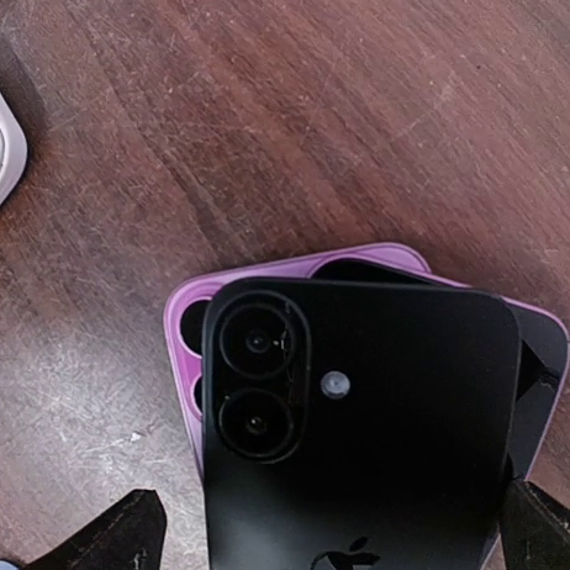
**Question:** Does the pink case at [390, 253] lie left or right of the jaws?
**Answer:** right

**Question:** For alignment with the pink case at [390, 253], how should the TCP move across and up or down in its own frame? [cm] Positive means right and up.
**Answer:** [1.4, 5.6]

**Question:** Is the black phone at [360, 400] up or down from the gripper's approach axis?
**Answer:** up

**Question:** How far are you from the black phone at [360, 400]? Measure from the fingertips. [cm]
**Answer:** 3.3

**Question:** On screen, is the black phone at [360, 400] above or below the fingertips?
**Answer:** above

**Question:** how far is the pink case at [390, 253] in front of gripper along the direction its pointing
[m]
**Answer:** 0.033

